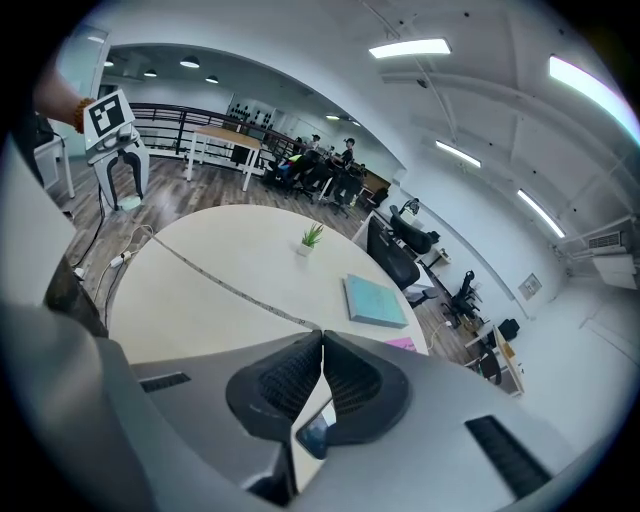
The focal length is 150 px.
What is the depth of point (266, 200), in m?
2.368
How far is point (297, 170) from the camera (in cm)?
246.2
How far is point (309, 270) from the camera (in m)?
0.505
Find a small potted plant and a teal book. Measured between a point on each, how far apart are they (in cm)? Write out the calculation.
Small potted plant: at (312, 237), depth: about 51.3 cm
Teal book: at (372, 303), depth: about 48.0 cm
Offset across the image: about 30.0 cm
Depth offset = 51.3 - 48.0 = 3.3 cm
Total distance = sqrt(offset across the image^2 + depth offset^2) = sqrt(30.0^2 + 3.3^2) = 30.2 cm
